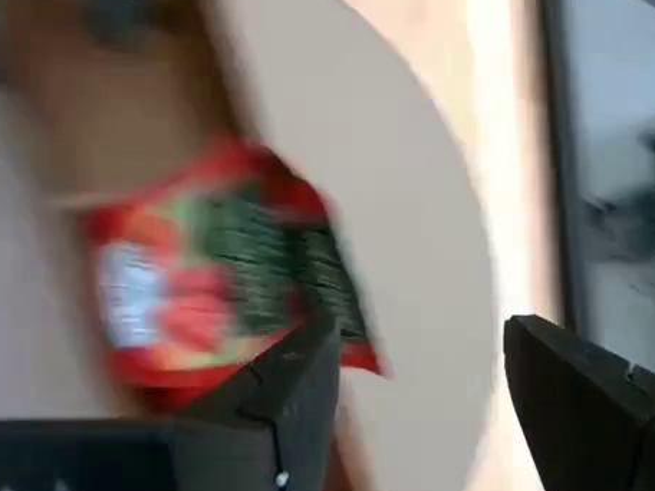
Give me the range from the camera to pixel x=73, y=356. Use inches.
around 7.5in

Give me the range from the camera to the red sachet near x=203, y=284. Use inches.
around 5.8in

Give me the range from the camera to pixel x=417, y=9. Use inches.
around 11.2in

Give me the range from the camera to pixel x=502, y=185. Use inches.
around 11.9in

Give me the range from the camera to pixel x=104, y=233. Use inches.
around 5.9in

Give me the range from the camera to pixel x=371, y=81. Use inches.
around 10.4in

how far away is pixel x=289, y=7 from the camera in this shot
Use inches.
around 9.6in

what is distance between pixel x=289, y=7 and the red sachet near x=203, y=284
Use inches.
around 6.7in

